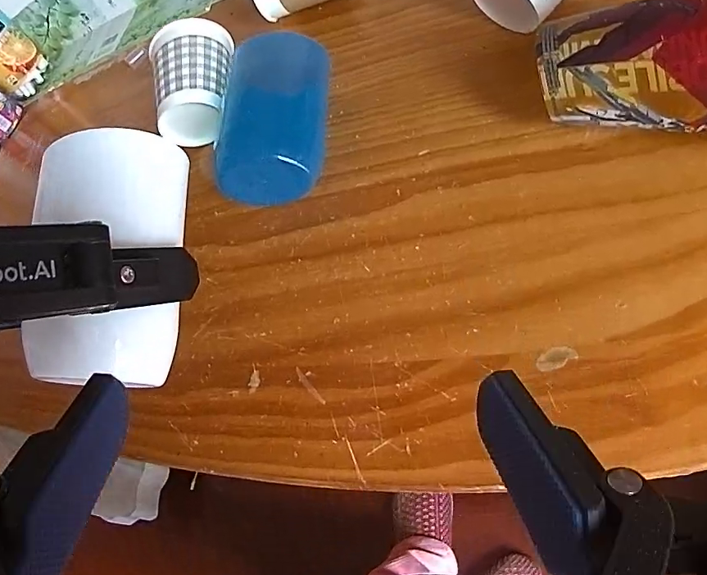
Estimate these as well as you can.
Does the surface at (335, 359) lie beyond 7 inches of the camera? Yes.
what depth is the surface at (593, 243) at
Use a full sentence. The range from the camera to the surface at (593, 243) is 8.9 inches.
closer to camera: the surface at (659, 257) or the surface at (677, 62)? Use a full sentence. From the camera's viewpoint, the closer of the surface at (659, 257) and the surface at (677, 62) is the surface at (677, 62).
Report the point-to-point distance between the surface at (659, 257) and the surface at (593, 243). Use a full sentence. The surface at (659, 257) and the surface at (593, 243) are 1.4 inches apart.
